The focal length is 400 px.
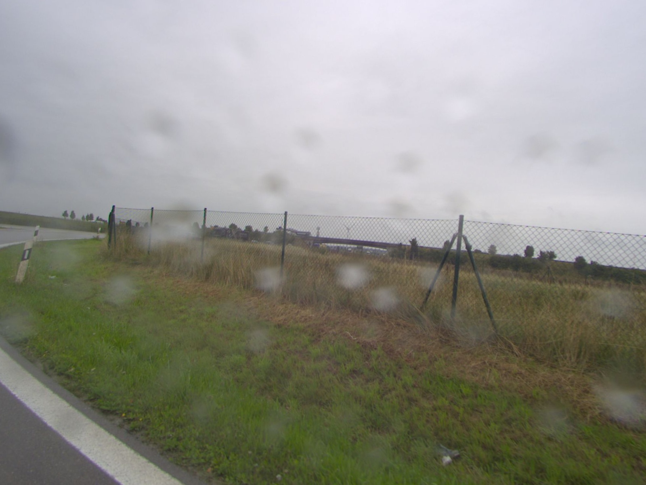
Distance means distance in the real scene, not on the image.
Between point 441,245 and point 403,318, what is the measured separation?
1225 millimetres

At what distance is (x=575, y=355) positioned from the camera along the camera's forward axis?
4.81m

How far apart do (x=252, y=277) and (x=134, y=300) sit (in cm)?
244

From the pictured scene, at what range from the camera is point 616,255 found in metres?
4.73

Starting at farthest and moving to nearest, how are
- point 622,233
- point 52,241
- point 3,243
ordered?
point 52,241
point 3,243
point 622,233

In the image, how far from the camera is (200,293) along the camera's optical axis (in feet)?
27.8

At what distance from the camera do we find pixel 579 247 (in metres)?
4.96

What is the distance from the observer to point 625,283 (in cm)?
3498

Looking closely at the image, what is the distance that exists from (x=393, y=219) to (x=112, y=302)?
236 inches

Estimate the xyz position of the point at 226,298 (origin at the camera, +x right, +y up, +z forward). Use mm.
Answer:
(-1940, -1078, 8091)

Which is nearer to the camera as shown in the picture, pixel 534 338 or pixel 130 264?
pixel 534 338

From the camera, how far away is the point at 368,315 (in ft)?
21.3

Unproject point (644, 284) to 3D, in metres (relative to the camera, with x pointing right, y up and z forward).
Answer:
(28.81, -3.58, 34.55)

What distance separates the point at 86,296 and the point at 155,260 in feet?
8.62

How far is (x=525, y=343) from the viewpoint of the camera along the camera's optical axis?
16.8ft

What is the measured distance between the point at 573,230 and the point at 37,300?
8.73 m

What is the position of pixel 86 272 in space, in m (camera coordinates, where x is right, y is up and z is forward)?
(-6.51, -0.79, 11.22)

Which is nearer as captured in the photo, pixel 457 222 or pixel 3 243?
pixel 457 222

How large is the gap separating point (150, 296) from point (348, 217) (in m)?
4.64

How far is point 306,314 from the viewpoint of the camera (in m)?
6.81

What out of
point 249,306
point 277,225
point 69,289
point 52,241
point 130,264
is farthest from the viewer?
point 52,241

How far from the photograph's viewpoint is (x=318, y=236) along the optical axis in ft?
24.2

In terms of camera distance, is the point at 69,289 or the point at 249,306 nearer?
the point at 249,306
